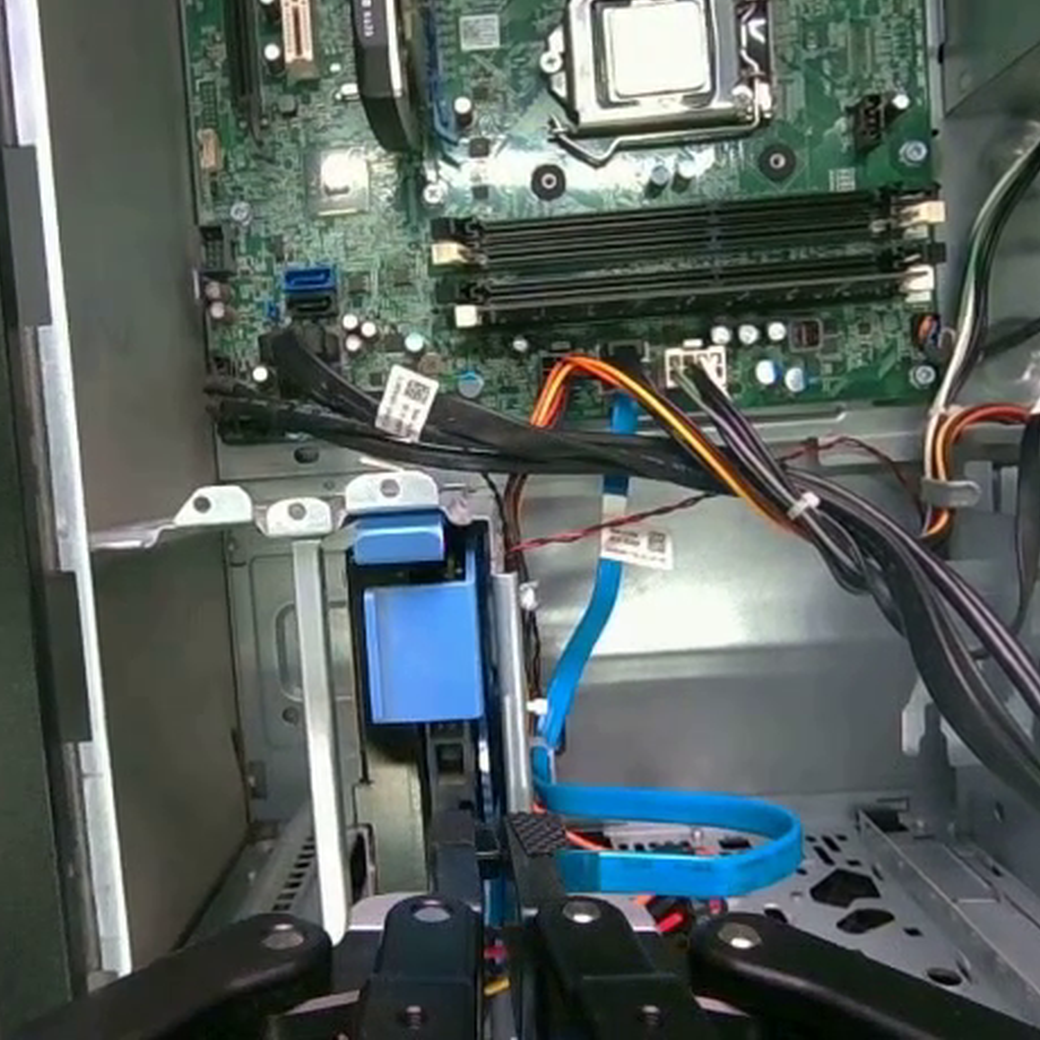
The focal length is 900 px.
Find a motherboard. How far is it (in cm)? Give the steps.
Position in the image: (475, 168)
Edges: (195, 184), (934, 184)
Size in pixels = 934 - 195 = 739 px
Physical size ≈ 24.6 cm
Depth = focal length * physical size / size in pixels = 900 * 24.6 / 739 = 30.0 cm
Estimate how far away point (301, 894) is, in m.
0.263
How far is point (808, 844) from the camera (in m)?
0.307
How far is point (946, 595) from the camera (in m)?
0.230
